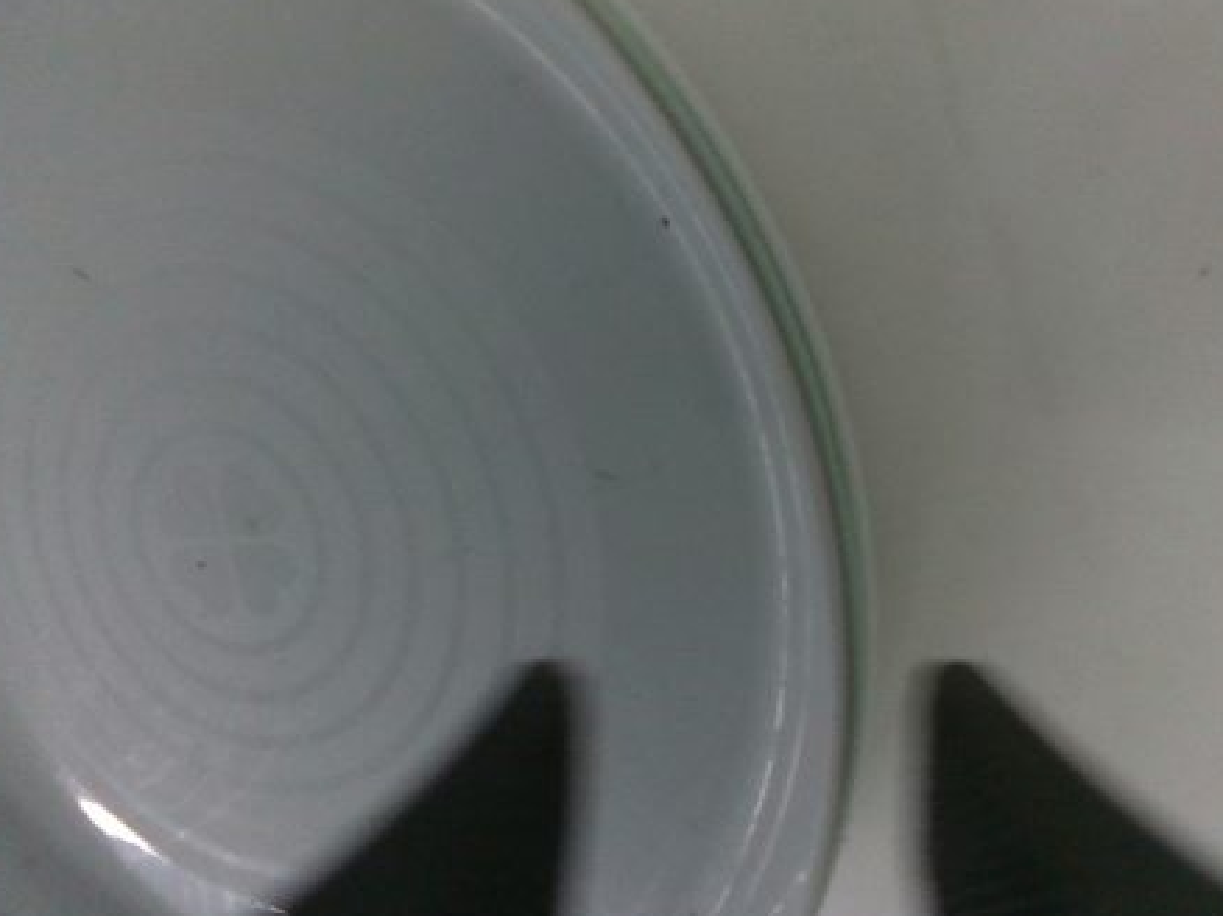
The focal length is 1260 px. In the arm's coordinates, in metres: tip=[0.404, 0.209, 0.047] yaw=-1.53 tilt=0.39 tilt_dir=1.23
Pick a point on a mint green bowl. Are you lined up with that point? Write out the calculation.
Mint green bowl: pixel (822, 462)
Where the gripper would land: (835, 642)
Offset right in the picture ≈ -0.002 m
Offset up in the picture ≈ 0.022 m
Picture right, in the arm's axes = (cos(yaw), sin(yaw)) = (cos(-1.53), sin(-1.53)) = (0.041, -0.999)
Picture up, in the arm's axes = (-sin(yaw), cos(yaw)) = (0.999, 0.041)
Move = offset right · picture right + offset up · picture up = -0.002 · (0.041, -0.999) + 0.022 · (0.999, 0.041) = (0.022, 0.003) m
Target = tip + move = (0.404, 0.209) + (0.022, 0.003) = (0.426, 0.212) m
Distance to move = √(0.022² + 0.003²) = 0.022 m
Lined up (within 0.02 m)? 0.022 ≥ 0.02, so no
